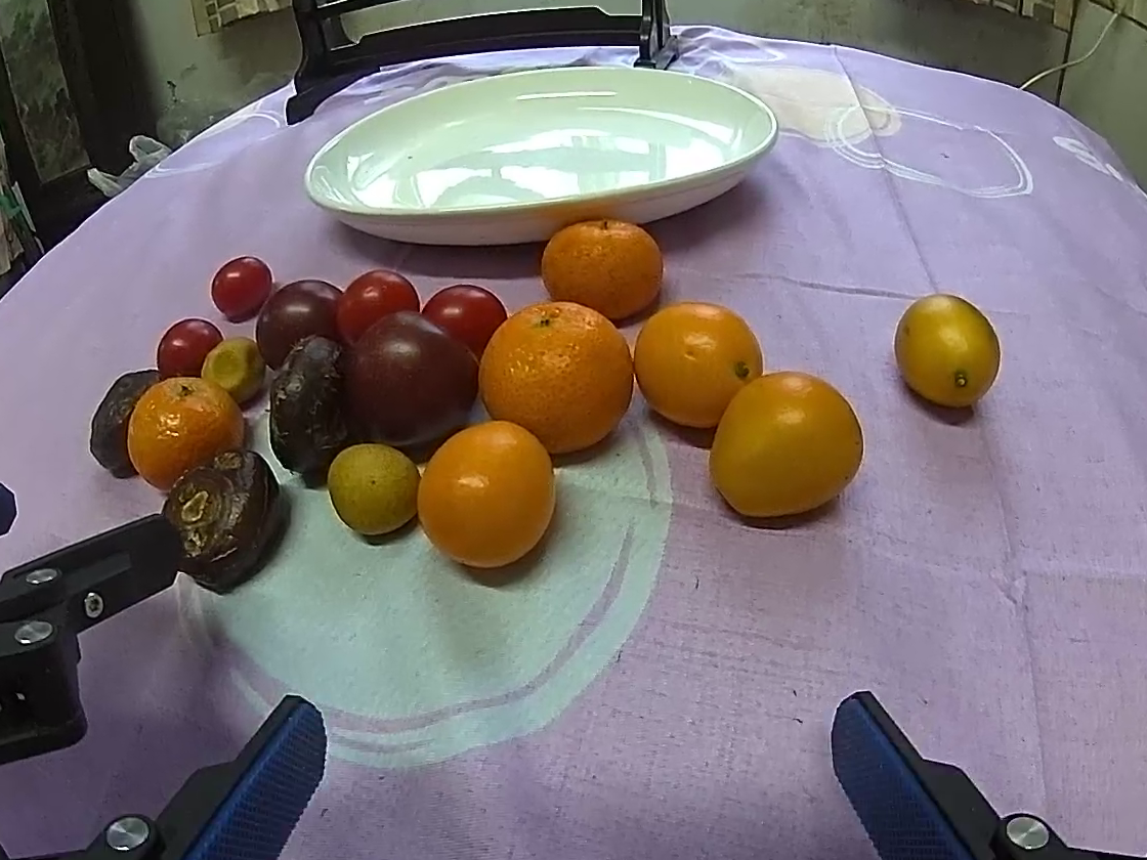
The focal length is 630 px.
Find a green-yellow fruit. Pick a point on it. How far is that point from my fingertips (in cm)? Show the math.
Where the fingertips would meet: pixel (585, 695), depth: about 12.9 cm
Green-yellow fruit: pixel (369, 478), depth: about 16.4 cm
Forward = object depth - fingertip depth = 16.4 - 12.9 = 3.5 cm
Right of the fingertips: about -5.8 cm
Down from the fingertips: about -4.8 cm
Distance = sqrt(forward^2 + right^2 + down^2) = sqrt(3.5^2 + (-5.8)^2 + (-4.8)^2) = 8.3 cm
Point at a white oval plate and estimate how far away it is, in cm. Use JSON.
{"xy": [500, 160], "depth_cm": 32.1}
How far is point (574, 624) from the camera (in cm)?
15.5
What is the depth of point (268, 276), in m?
0.26
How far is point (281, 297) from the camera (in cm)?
20.5
